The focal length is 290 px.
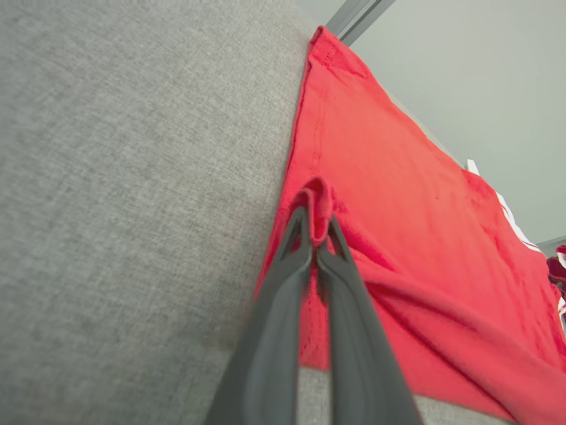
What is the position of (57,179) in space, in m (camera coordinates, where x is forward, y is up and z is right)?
(0.081, 0.009, -0.061)

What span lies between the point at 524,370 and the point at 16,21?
0.301 m

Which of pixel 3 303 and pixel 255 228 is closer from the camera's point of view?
pixel 3 303

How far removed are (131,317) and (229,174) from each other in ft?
0.191

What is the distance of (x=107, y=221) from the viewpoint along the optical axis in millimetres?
84

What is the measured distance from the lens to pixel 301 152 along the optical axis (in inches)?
5.54

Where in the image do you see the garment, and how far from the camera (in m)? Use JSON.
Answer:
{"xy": [397, 235], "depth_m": 0.168}

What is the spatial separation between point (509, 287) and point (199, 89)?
0.951ft

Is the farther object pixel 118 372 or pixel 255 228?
pixel 255 228

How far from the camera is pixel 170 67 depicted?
0.118 meters

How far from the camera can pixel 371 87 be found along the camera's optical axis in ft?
0.742

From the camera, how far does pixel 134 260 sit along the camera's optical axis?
8.5cm

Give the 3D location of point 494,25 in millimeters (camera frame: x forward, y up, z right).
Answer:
(454, 325, 367)

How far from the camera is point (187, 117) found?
11.3 cm

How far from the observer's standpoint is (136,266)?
0.277ft

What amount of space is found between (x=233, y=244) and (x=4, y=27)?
97 millimetres

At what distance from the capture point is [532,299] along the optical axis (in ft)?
0.861

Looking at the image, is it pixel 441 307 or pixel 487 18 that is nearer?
pixel 441 307
